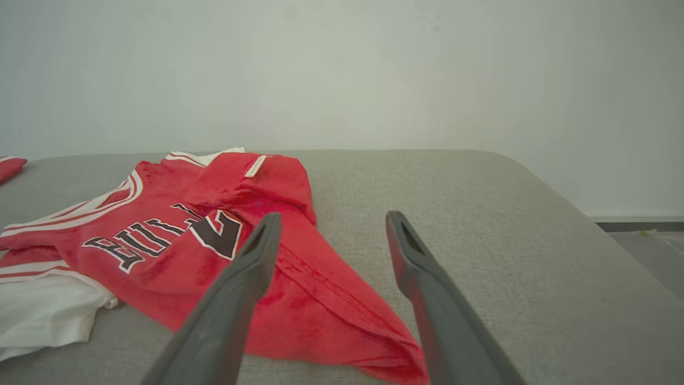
Camera distance of the garment at (213, 241) (inches)? Reply in plain English.
Answer: Estimated at 9 inches.
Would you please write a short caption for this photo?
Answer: A gripper reaches toward clothing spread on a grey surface.
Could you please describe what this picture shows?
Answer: A red sleeveless jersey with white trim and dark lettering lies crumpled on a grey surface beside some white fabric, with two dark gripper fingers in the foreground and a pale wall behind.
Please tell me the depth of the spot at pixel (86, 63) as seen from the camera. (Unit: inches) Reply in plain English.
Answer: 23 inches, roughly.
I'm wondering how far the garment at (213, 241) is from the spot at pixel (365, 311). (Unit: inches) Reply in plain English.
Answer: They're about 5 inches apart.
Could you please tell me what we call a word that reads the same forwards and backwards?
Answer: A palindrome
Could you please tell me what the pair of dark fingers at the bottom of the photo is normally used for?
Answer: Gripping and picking up objects
